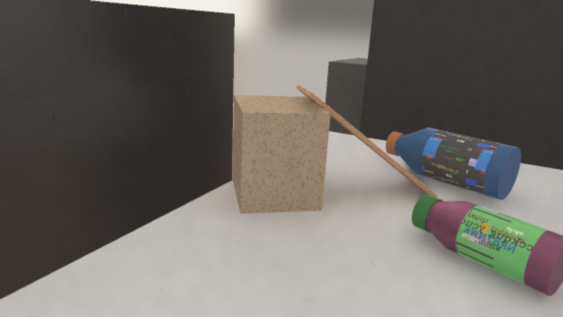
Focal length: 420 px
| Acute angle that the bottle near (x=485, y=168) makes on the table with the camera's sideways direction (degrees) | 47 |
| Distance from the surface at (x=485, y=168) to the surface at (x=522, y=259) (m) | 0.17 |
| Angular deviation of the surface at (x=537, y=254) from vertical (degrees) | 31 |
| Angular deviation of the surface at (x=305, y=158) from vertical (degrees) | 0 |
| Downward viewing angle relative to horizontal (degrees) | 17 |
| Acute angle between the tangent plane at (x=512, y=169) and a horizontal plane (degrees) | 90 |
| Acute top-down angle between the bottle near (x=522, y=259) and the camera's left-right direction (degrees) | 51 |
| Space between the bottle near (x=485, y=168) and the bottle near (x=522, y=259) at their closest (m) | 0.10 |
